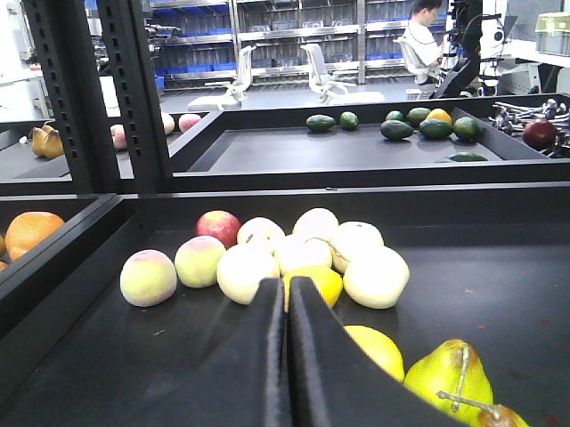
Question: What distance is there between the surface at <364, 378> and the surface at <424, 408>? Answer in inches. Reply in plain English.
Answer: Looks like 0.4 in.

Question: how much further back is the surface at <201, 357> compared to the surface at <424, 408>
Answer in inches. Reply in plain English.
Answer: About 18.2 in further away.

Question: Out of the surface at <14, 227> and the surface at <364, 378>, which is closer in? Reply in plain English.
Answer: The nearer one is the surface at <364, 378>.

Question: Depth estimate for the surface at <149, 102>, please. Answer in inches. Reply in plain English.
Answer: Roughly 33.1 in from the viewpoint.

